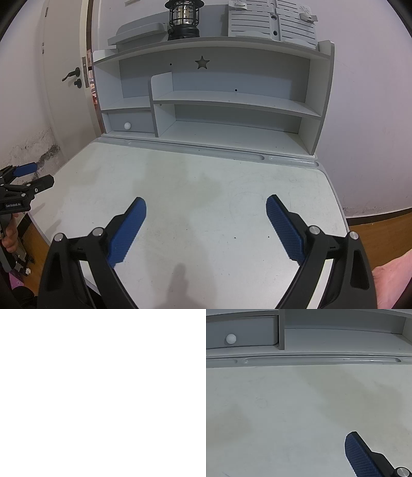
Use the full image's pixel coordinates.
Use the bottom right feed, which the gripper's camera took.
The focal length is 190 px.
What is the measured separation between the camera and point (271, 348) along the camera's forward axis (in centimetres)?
44.4

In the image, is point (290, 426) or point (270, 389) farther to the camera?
point (270, 389)

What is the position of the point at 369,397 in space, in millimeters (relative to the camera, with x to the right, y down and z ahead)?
(116, 10, 345)

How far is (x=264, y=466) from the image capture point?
220 millimetres

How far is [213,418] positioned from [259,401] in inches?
3.33

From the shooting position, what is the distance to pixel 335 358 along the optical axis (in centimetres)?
44.2

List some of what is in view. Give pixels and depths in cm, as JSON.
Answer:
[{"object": "small drawer", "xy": [234, 334], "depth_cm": 40.7}]

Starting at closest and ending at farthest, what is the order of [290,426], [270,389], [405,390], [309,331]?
[290,426] → [270,389] → [405,390] → [309,331]

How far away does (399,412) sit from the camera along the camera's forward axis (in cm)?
32.2

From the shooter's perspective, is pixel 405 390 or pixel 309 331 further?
pixel 309 331

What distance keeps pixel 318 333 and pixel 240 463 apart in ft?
1.47

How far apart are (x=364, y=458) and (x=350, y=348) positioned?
436 millimetres

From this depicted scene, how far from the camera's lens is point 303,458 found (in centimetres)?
23.7

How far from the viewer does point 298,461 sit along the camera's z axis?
0.23 meters

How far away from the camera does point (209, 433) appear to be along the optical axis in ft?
0.80

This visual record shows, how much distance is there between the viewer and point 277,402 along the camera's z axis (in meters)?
0.31

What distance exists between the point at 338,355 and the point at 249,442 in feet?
1.02

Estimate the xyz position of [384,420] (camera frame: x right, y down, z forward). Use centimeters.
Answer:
(13.2, 4.7, 30.3)
